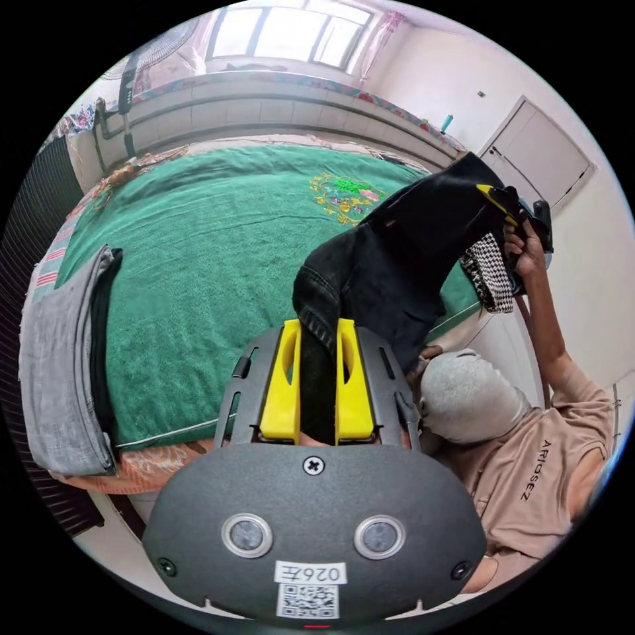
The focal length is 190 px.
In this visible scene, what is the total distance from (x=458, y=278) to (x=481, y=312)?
5.61 inches

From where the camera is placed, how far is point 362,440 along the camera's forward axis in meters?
0.061

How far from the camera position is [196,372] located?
216 mm

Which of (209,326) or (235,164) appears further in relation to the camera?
(235,164)

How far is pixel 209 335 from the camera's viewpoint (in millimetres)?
239

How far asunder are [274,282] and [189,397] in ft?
0.705

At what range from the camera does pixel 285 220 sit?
1.160ft

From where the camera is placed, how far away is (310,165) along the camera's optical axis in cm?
48.0

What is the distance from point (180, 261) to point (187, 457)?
0.318m

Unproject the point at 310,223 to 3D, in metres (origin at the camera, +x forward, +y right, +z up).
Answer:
(0.372, -0.022, 0.212)

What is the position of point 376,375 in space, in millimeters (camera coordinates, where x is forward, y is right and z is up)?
(82, 26, -25)

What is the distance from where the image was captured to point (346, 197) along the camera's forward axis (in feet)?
1.510

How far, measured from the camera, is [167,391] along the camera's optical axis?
7.66 inches

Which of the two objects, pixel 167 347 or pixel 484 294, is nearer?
pixel 167 347

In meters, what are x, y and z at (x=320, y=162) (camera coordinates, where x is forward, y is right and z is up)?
(0.499, -0.001, 0.545)

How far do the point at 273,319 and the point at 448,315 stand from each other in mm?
402

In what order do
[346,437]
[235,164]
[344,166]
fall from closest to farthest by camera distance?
[346,437] < [235,164] < [344,166]

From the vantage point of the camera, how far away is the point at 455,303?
41.4 cm

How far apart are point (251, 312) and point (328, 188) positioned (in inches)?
17.03

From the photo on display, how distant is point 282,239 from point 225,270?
124 millimetres

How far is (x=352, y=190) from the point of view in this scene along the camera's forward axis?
0.483 meters

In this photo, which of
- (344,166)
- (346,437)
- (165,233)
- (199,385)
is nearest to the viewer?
(346,437)

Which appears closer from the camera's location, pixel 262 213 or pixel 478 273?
pixel 262 213
